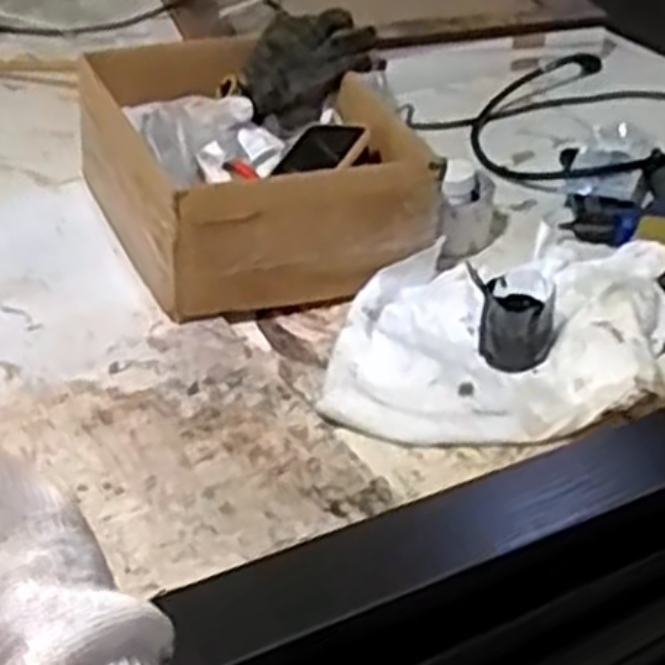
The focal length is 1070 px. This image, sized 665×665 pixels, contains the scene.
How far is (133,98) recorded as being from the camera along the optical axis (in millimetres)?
1096

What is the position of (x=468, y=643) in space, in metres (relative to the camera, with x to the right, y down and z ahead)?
(0.053, 0.121, 0.407)

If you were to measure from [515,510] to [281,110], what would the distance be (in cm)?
71.9

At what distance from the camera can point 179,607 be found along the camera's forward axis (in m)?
0.387

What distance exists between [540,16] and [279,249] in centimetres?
66.5

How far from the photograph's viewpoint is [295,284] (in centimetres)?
93.3

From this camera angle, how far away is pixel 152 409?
2.669 ft

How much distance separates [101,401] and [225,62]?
436 mm

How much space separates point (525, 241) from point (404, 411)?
27.3 cm

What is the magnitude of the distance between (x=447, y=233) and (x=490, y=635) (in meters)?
0.638

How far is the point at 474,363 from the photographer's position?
2.941 feet

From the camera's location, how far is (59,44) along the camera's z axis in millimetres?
1419

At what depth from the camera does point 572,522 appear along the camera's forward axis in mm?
425

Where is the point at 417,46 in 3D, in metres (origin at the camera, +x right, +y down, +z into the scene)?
(0.101, -0.345, 1.357)

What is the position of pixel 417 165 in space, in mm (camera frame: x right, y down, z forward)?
(70, -137, 923)

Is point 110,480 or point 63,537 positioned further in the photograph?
point 110,480

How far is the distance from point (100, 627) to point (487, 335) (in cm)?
63.6

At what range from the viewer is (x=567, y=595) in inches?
16.72

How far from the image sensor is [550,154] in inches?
48.14
